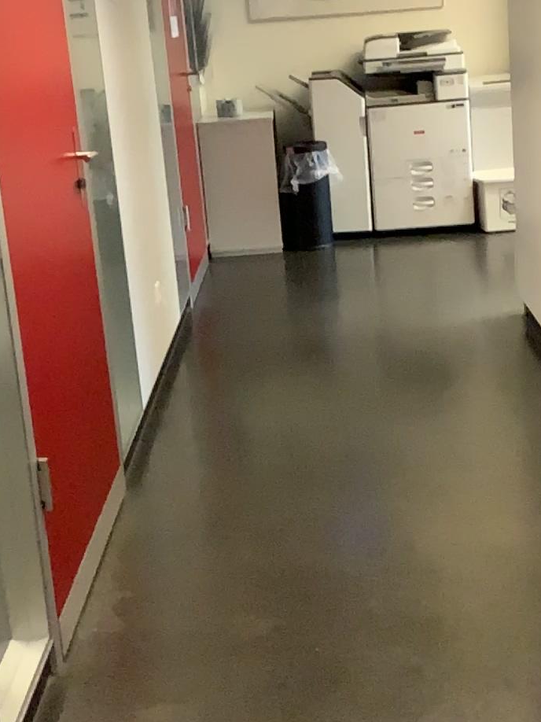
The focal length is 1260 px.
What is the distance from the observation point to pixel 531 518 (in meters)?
3.41

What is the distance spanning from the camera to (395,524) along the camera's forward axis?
3.46 meters

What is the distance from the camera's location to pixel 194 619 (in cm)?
306

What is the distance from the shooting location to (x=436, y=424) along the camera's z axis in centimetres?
416

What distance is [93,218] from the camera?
3.65 metres

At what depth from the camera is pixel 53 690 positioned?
2.80 meters

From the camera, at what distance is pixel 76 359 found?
333 centimetres

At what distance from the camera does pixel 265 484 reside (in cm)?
381
